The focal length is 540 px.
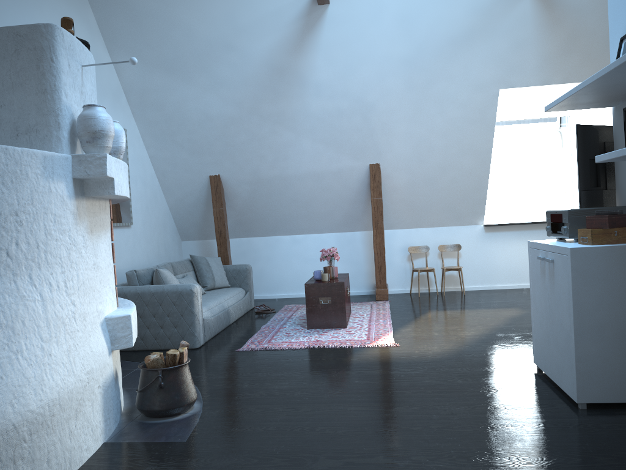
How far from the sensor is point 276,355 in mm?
4741

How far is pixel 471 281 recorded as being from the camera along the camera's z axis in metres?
7.95

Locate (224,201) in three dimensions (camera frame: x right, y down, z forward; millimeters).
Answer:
(-1259, -472, 7672)

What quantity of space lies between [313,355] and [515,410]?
76.2 inches

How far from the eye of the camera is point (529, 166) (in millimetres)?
23372

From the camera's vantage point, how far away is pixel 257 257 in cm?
831

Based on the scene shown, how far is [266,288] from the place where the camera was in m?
8.31

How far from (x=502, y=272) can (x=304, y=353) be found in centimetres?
426

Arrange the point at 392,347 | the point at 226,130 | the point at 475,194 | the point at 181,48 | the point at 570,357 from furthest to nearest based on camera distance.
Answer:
the point at 475,194, the point at 226,130, the point at 181,48, the point at 392,347, the point at 570,357

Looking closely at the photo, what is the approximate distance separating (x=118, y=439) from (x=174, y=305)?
7.13ft

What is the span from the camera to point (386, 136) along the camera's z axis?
6.98 meters

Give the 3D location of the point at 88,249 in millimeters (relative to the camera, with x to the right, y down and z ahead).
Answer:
(-1285, 82, 3100)

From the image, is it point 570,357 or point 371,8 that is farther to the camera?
point 371,8

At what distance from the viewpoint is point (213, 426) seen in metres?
3.14

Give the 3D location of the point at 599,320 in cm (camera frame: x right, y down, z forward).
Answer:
(161, 48, 304)

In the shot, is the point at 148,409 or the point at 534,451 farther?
the point at 148,409

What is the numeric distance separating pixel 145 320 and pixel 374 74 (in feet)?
12.4

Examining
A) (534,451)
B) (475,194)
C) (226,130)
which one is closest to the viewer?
(534,451)

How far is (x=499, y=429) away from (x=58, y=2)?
550 centimetres

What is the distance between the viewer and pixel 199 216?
8.08 metres

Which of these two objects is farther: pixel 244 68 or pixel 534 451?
pixel 244 68

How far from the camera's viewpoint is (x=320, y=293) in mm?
5751

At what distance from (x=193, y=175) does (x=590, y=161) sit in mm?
5218
